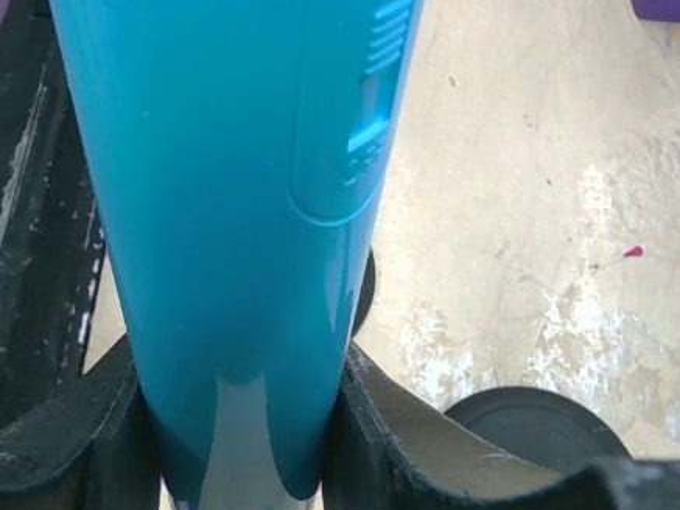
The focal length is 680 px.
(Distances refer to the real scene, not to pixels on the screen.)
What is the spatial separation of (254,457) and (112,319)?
29.4cm

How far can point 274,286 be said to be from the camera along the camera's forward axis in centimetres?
7.7

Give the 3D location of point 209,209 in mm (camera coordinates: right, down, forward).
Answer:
(-13, -5, 67)

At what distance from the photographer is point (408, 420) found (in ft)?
0.32

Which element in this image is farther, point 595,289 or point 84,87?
point 595,289

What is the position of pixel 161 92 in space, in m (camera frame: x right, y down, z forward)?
(-0.016, -0.014, 0.058)

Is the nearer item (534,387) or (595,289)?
(534,387)

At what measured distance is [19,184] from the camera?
392 millimetres

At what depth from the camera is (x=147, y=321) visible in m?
0.08

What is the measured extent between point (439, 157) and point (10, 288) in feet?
0.86

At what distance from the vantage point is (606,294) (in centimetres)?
38.4

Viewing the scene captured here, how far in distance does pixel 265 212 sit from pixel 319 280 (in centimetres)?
1.4

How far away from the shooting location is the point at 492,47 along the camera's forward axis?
0.44m

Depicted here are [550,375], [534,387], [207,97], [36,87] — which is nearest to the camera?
[207,97]

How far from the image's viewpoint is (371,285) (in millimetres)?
383

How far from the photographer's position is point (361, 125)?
6.5cm

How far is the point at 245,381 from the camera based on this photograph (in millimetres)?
88

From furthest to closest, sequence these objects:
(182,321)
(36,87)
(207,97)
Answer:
(36,87), (182,321), (207,97)

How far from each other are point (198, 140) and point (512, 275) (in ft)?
1.12

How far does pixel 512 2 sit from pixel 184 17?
43.6cm

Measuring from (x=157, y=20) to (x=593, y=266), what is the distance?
14.56 inches

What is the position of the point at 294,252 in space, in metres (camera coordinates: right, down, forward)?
(-0.005, 0.000, 0.074)

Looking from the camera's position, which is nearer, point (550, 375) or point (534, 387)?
point (534, 387)
